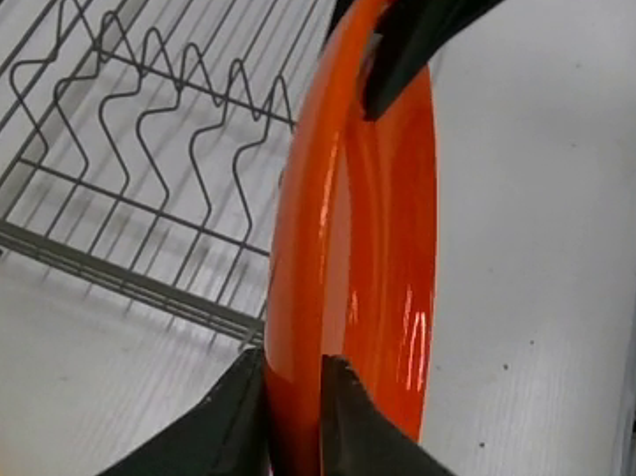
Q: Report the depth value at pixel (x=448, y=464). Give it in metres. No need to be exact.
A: approx. 0.44 m
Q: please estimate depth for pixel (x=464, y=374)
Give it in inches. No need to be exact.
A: approx. 19 in
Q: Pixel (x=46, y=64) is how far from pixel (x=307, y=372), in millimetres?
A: approx. 497 mm
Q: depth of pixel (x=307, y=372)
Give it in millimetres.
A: approx. 114 mm
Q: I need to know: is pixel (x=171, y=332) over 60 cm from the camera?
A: no
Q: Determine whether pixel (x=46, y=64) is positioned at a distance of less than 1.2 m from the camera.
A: yes
